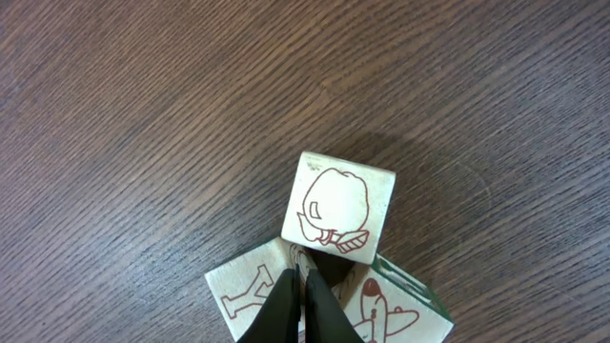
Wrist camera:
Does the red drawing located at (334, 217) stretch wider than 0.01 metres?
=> Yes
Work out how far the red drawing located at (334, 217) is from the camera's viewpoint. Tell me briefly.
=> About 0.096 metres from the camera.
